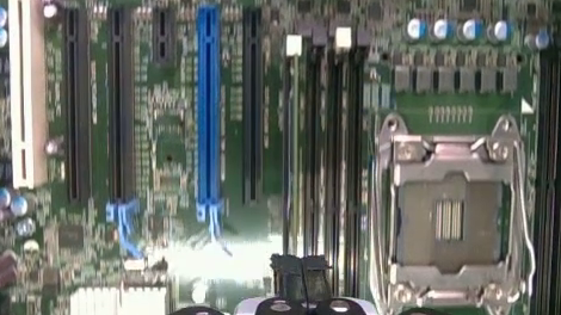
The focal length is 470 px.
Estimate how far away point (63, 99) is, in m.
0.223
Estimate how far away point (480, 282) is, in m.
0.229
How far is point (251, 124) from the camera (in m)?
0.221
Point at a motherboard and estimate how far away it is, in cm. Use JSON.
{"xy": [176, 140], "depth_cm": 22.6}
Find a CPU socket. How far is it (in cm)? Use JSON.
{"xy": [450, 217], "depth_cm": 23.1}
